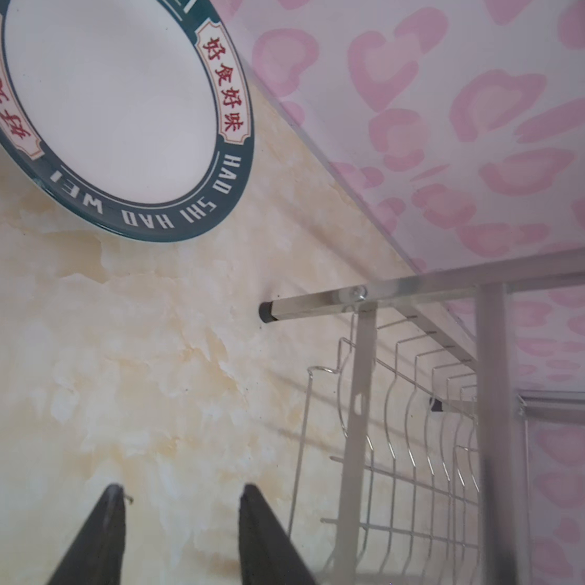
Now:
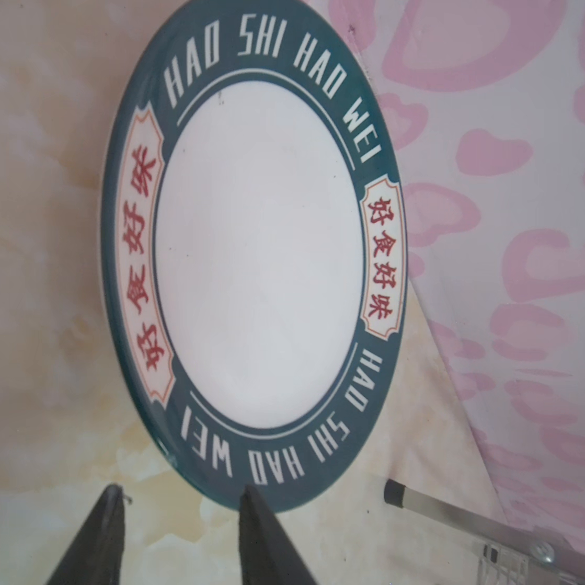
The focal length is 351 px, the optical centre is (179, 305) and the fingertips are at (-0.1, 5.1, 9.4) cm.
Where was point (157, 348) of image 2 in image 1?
[22, 130]
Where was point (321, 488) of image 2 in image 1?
[187, 235]
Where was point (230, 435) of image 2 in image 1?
[103, 198]
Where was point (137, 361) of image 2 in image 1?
[3, 127]
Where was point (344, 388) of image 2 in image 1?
[211, 182]
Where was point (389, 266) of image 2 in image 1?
[233, 90]
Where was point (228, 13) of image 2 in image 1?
out of view
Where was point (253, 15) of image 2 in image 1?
out of view
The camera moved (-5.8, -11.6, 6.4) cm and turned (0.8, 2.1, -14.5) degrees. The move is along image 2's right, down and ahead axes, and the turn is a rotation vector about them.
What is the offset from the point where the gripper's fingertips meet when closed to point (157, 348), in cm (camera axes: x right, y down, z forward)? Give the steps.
In image 1: (22, 130)
Lens distortion: small, but non-square pixels can throw off triangulation
Depth by eye ≈ 11.9 cm
Right of the camera = (x - centre x) × depth / focal length = (157 - 179) × 11.9 / 351 = -0.7 cm
Down from the camera = (y - centre y) × depth / focal length = (348 - 305) × 11.9 / 351 = 1.5 cm
Offset = (right, down, depth) - fingertips = (-0.7, 1.5, 11.9) - (-0.1, 5.1, 9.4) = (-0.6, -3.6, 2.5) cm
If I closed now, would that point be between the fingertips? no
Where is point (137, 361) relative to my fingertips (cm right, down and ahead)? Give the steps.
In image 1: (3, 127)
Lens distortion: small, but non-square pixels can throw off triangulation
Depth by eye ≈ 10.6 cm
Right of the camera = (x - centre x) × depth / focal length = (137 - 179) × 10.6 / 351 = -1.3 cm
Down from the camera = (y - centre y) × depth / focal length = (361 - 305) × 10.6 / 351 = 1.7 cm
Offset = (right, down, depth) - fingertips = (-1.3, 1.7, 10.6) - (-0.1, 5.1, 9.4) = (-1.2, -3.4, 1.2) cm
If I closed now, would that point be between the fingertips? no
